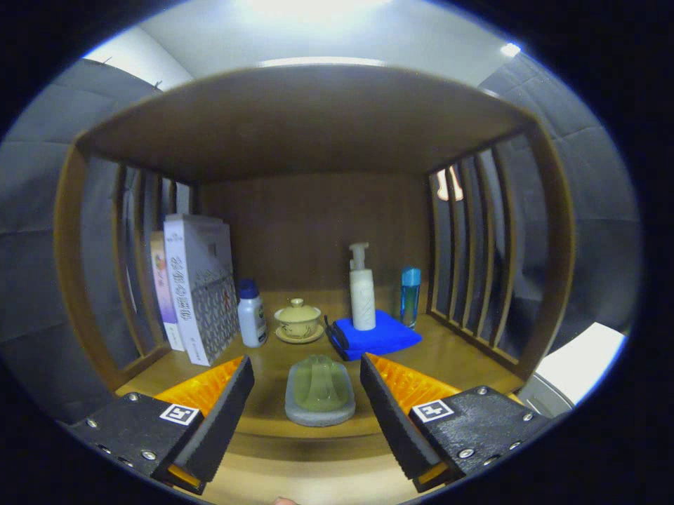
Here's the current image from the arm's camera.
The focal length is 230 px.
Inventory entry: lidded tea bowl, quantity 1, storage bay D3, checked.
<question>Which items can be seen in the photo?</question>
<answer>Boxes or books, three bottles, a lidded bowl on a saucer, a blue cloth, a green object on a grey base and gripper jaws are in view.</answer>
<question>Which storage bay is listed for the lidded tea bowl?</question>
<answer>Bay D3</answer>
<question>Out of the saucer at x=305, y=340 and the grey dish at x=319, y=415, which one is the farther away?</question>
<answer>The saucer.</answer>
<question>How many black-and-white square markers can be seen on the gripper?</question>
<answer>There are two square markers.</answer>
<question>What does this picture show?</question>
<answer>A two-jawed gripper reaches toward a wooden shelf unit holding various household items.</answer>
